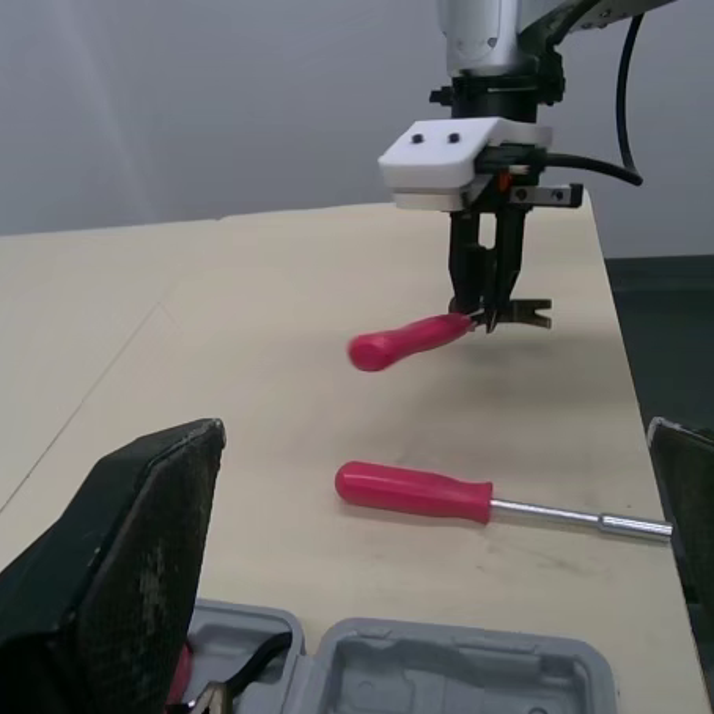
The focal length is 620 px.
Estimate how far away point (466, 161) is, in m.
0.27
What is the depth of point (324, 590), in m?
0.30
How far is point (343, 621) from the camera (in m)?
0.27
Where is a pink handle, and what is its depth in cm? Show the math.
Location: (375, 486)
Endpoints: (335, 479), (489, 503)
Apparent size = sqrt((489 - 335)^2 + (503 - 479)^2) = 156 px
Actual size ≈ 8.3 cm
Distance from the camera = focal length * actual size / apparent size = 620 * 8.3 / 156 = 33.0 cm
